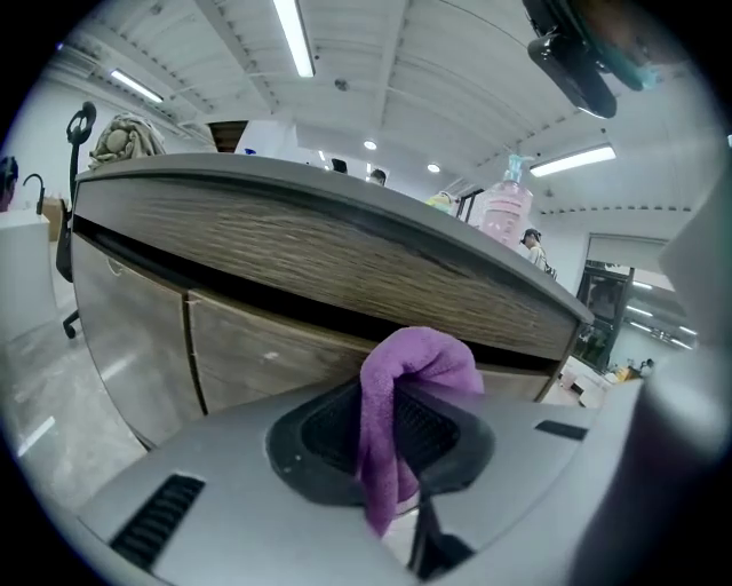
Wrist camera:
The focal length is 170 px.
Prompt: How far from the spot at pixel column 515, row 291 is the spot at pixel column 522, row 212 in metres? Number only.
Response: 0.164

Prompt: How far from the spot at pixel column 437, row 382 is the spot at pixel column 446, row 297 in metres? Number only.
Response: 0.052

Prompt: How far from the spot at pixel column 263, row 181 is the spot at pixel column 337, row 231 in metres? Number only.
Response: 0.048

Prompt: From the camera, how far is the spot at pixel column 337, row 231 in metres? Number only.
Response: 0.084

Prompt: Let me know the depth of the spot at pixel column 310, row 229. I need it in metres. Number only.
Response: 0.083

